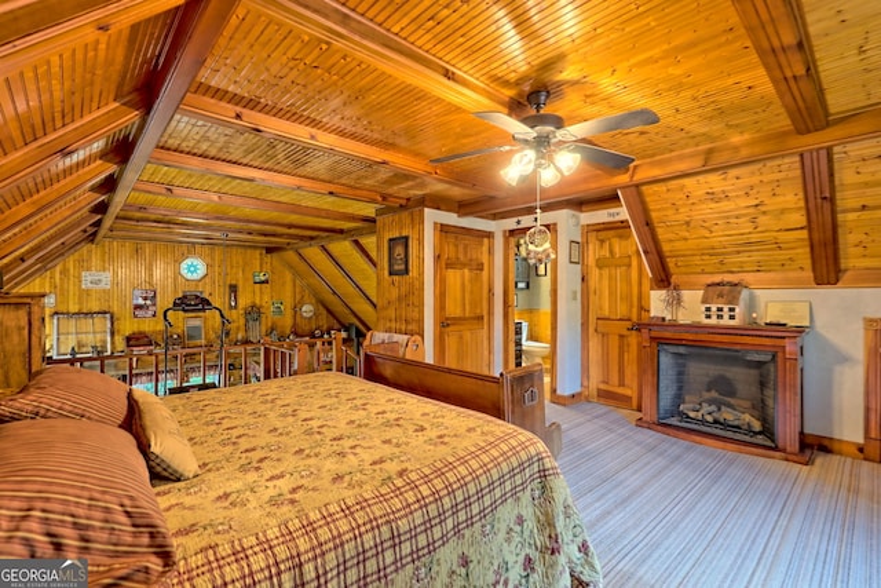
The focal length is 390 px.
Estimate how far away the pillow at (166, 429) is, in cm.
141.1
